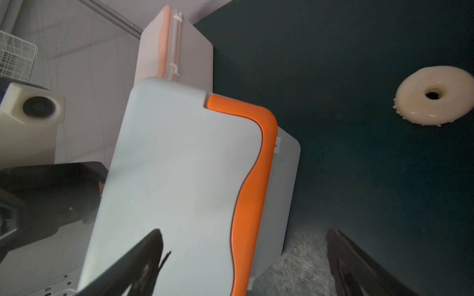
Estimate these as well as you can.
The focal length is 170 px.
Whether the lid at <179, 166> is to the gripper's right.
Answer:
no
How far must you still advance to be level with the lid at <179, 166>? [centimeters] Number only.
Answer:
8.2
